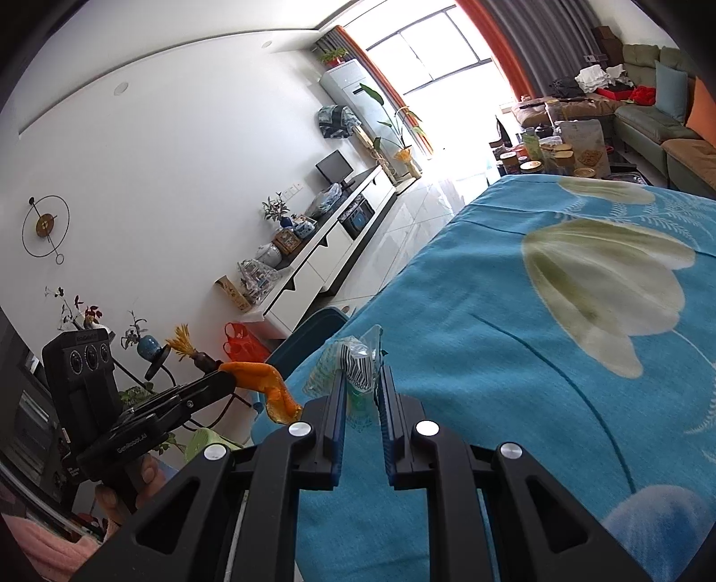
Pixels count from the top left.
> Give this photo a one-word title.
Gripping
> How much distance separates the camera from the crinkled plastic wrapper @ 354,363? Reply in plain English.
Approximately 0.4 ft.
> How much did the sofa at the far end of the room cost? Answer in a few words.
Can't tell from the photo.
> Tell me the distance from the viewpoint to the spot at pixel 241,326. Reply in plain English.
Estimated at 5.3 ft.
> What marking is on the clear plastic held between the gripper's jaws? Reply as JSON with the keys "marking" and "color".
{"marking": "barcode-like stripes", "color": "black and white"}
